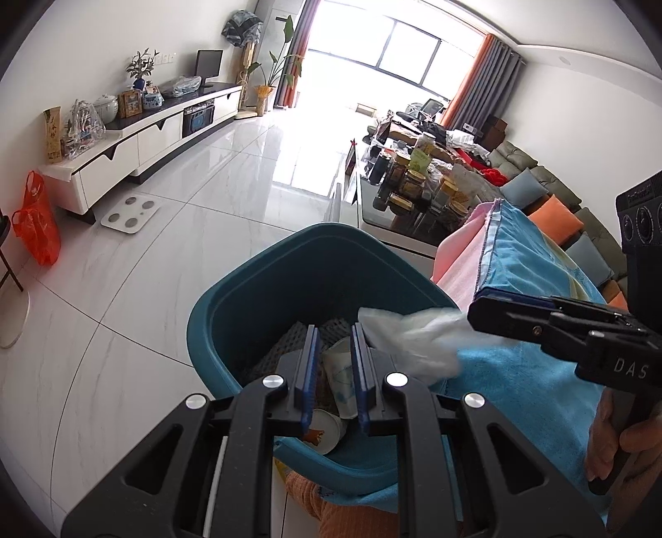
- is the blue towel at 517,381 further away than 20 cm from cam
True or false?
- False
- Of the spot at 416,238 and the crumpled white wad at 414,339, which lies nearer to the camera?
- The crumpled white wad at 414,339
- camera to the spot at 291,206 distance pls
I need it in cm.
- 142.4 cm
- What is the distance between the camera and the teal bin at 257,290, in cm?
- 22.3 cm
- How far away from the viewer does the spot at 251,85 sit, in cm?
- 228.1 cm
